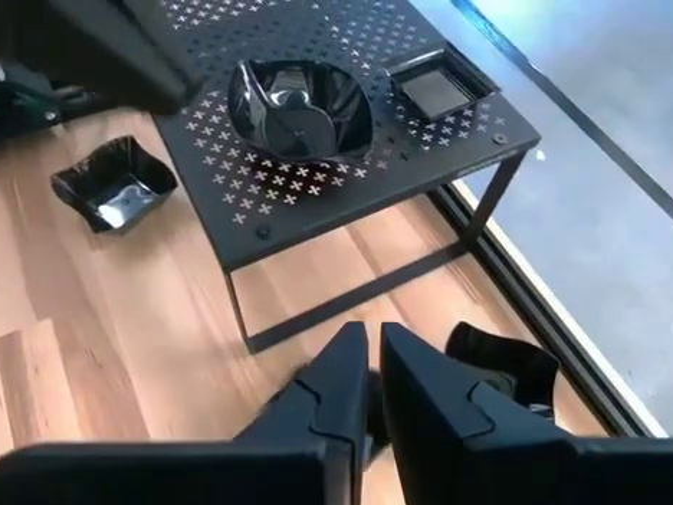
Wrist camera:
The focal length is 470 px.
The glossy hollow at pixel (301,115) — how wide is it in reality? 0.084 m
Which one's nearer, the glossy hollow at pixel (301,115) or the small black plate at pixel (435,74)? the glossy hollow
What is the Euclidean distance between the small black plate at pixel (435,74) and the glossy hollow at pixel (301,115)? 0.114 m
